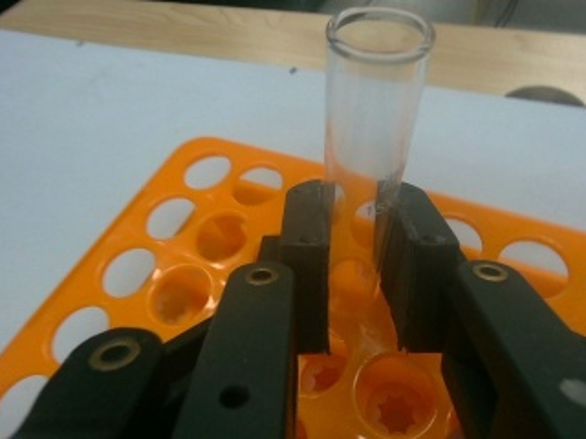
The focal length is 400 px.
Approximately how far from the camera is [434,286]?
77 mm

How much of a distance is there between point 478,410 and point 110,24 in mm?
447

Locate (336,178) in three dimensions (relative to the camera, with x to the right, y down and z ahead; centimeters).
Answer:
(0.9, -0.8, 8.0)

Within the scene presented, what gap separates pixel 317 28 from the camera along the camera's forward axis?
1.066 ft

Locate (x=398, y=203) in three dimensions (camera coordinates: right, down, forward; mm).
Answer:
(25, -4, 91)

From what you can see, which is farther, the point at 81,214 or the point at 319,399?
the point at 81,214

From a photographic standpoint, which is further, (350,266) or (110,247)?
(110,247)

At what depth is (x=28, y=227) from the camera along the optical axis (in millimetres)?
226

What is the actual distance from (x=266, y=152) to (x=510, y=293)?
103 mm

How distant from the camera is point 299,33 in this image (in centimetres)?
32.5

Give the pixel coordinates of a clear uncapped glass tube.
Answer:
[376,101]

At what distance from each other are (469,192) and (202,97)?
17.8 centimetres

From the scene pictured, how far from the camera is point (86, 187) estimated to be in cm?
23.6

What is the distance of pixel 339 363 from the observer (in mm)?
90

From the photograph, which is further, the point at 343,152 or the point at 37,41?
the point at 37,41

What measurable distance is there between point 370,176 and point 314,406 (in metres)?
0.058

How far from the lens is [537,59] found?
253 mm

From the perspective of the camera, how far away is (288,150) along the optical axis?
21.9 centimetres
